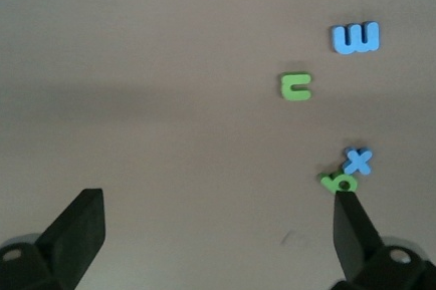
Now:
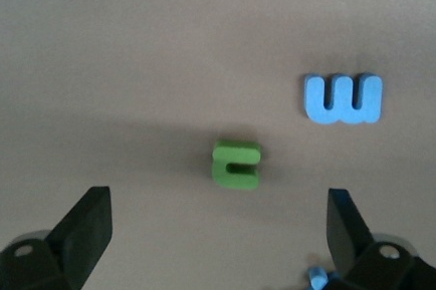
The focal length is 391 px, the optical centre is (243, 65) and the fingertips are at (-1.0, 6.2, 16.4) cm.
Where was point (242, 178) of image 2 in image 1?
[301, 93]
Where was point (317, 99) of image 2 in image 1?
[341, 40]
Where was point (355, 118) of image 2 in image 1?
[364, 49]
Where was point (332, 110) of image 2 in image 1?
[350, 45]
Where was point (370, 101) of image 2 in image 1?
[372, 37]
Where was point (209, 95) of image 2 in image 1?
[275, 44]
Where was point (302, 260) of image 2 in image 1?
[341, 143]
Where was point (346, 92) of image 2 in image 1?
[357, 34]
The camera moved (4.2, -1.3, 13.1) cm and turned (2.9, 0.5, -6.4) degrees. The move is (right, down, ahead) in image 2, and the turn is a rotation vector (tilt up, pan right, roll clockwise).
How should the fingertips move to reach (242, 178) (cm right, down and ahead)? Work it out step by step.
Match in image 1: (301, 93)
Lens distortion: small
Corrected for the turn = (301, 93) rotated by (-2.9, -0.5, 6.4) degrees = (293, 119)
Parallax in y = 119 - 178 = -59 px
Pixels from centre = 119 - 65 = 54 px
Depth = (focal length * move down - pixels from centre * move ahead) / parallax = (391 * (-1.3) - 54 * 13.1) / (-59) = (-508.3 - 707.4) / (-59) = -1215.7 / (-59) = 20.6 cm
Right of the camera = (x - centre x) * depth / focal length = (242 - 243) * 20.6 / 391 = -0.1 cm
Down from the camera = (y - centre y) * depth / focal length = (178 - 65) * 20.6 / 391 = 6.0 cm
From the fingertips = (right, down, depth) - fingertips = (-0.1, 6.0, 20.6) - (-1.0, 6.2, 16.4) = (0.9, -0.2, 4.2) cm
Between the fingers? no
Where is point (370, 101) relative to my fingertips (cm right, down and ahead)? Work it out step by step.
Match in image 1: (372, 37)
Lens distortion: small
Corrected for the turn = (372, 37) rotated by (-2.9, -0.5, 6.4) degrees = (369, 71)
Parallax in y = 71 - 101 = -30 px
Pixels from centre = 71 - 65 = 6 px
Depth = (focal length * move down - pixels from centre * move ahead) / parallax = (391 * (-1.3) - 6 * 13.1) / (-30) = (-508.3 - 78.6) / (-30) = -586.9 / (-30) = 19.6 cm
Right of the camera = (x - centre x) * depth / focal length = (370 - 243) * 19.6 / 391 = 6.4 cm
Down from the camera = (y - centre y) * depth / focal length = (101 - 65) * 19.6 / 391 = 1.8 cm
From the fingertips = (right, down, depth) - fingertips = (6.4, 1.8, 19.6) - (-1.0, 6.2, 16.4) = (7.4, -4.4, 3.2) cm
Between the fingers? no
